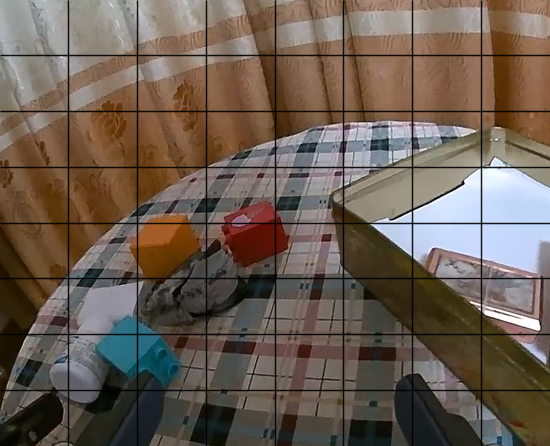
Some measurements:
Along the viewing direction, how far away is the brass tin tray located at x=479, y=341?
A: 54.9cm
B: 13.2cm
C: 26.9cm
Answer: B
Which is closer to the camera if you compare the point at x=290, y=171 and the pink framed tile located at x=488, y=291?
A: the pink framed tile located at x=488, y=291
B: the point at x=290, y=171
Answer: A
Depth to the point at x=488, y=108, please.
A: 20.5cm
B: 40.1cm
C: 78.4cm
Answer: B
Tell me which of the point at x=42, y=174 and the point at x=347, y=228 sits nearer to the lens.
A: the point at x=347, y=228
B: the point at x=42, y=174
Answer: A
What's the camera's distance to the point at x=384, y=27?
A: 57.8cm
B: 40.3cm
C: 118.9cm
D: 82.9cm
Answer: B
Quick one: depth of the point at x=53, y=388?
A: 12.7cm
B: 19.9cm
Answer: B
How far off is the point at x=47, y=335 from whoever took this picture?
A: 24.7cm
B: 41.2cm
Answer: A
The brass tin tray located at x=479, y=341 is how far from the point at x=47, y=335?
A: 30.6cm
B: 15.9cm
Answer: A
